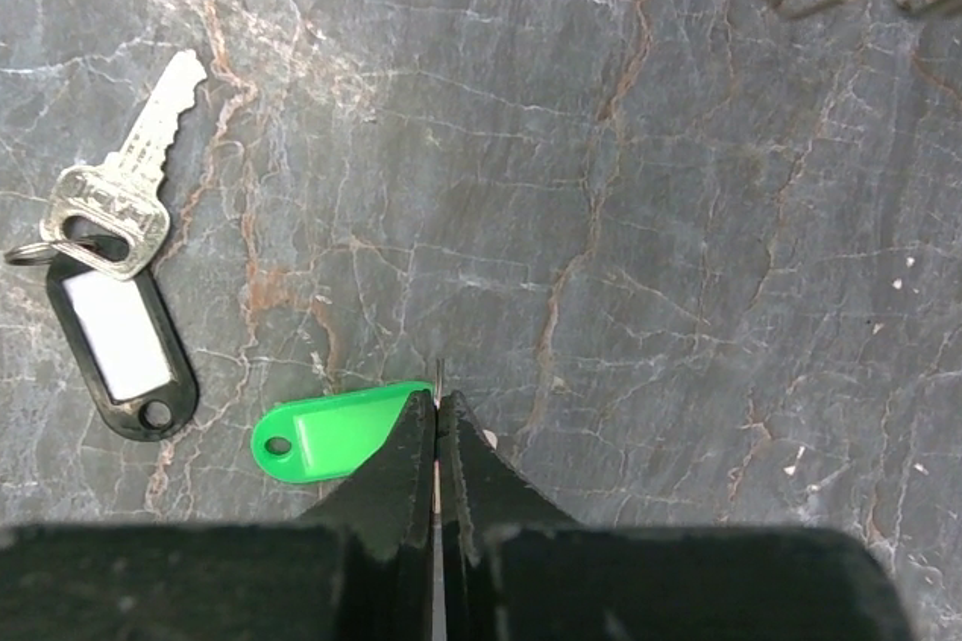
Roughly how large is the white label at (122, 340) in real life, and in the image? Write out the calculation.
Real size ~ 3.0 cm
Opposite edges: (93, 270), (144, 392)
Size in the image = sqrt((144 - 93)**2 + (392 - 270)**2) = 132 px
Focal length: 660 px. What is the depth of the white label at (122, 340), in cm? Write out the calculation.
Distance = focal length * real size / size in the image = 660 * 3.0 / 132 = 15.0 cm
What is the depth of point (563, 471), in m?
0.173
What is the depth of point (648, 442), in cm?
17.6
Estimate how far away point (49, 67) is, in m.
0.142
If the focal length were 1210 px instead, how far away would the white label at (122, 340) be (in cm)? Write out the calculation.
Distance = focal length * real size / size in the image = 1210 * 3.0 / 132 = 27.5 cm
